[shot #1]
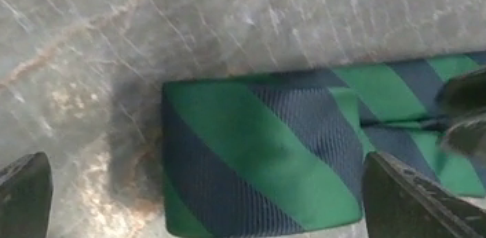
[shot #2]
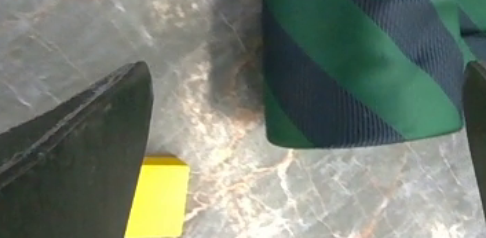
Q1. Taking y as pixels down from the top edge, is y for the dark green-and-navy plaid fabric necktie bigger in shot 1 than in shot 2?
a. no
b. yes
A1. b

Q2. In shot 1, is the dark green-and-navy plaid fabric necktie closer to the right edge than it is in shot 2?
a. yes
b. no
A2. b

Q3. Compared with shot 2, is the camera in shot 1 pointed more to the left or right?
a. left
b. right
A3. b

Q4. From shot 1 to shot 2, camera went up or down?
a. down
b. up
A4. a

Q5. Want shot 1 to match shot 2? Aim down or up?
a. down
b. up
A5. a

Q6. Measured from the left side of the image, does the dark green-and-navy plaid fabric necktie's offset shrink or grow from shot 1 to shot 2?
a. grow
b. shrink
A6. a

